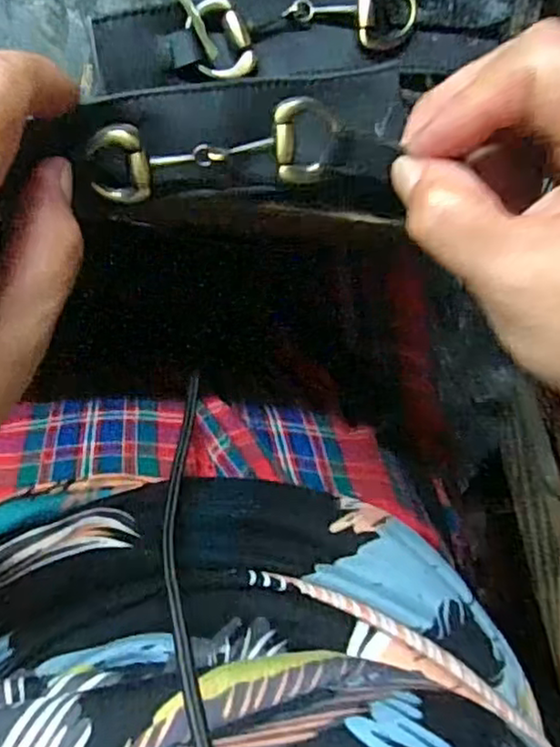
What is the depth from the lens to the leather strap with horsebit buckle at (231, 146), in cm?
20.4
